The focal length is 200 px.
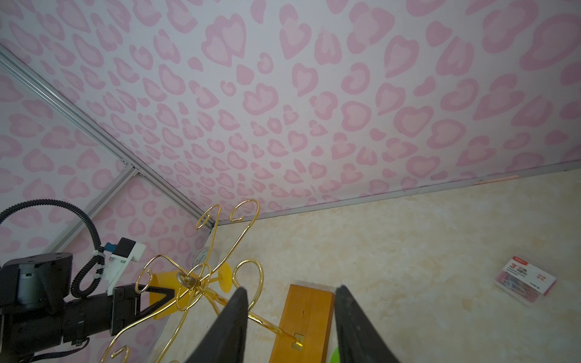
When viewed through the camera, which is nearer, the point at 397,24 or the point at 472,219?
the point at 397,24

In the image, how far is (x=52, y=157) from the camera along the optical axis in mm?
618

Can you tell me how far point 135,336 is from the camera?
2.312 ft

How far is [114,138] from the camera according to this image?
733mm

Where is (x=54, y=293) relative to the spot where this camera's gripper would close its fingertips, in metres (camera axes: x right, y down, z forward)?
(-0.343, 0.102, 0.203)

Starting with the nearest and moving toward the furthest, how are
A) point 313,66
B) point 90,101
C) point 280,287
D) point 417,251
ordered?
point 313,66 → point 417,251 → point 280,287 → point 90,101

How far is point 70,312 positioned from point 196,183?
539 mm

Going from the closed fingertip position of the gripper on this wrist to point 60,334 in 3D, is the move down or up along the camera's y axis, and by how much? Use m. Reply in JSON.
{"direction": "down", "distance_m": 0.160}

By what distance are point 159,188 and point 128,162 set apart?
0.465ft

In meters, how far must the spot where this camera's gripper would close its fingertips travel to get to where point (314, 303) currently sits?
0.439

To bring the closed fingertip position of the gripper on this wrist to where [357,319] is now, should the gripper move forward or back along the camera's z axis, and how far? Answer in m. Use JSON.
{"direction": "back", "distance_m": 0.023}

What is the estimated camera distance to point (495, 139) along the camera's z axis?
424 mm

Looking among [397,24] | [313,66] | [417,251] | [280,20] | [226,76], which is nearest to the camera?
[397,24]

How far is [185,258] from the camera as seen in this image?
896 mm

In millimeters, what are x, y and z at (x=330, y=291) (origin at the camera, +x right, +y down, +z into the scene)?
(101, 246, 492)

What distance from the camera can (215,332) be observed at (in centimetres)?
6.7

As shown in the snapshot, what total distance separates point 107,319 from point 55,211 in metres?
0.498

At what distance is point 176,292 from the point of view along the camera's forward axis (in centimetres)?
42.7

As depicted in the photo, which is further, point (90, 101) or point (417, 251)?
point (90, 101)

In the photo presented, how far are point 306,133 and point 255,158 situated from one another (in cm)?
19.3

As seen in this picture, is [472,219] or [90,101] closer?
[472,219]

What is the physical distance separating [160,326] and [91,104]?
0.765 metres

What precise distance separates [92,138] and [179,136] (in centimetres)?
33.1

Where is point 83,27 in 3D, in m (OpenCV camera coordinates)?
(-0.486, -0.345, 0.480)

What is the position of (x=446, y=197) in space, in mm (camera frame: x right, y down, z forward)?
(378, 34, 485)

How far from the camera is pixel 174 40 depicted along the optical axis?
453 millimetres

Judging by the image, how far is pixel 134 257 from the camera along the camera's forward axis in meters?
0.384
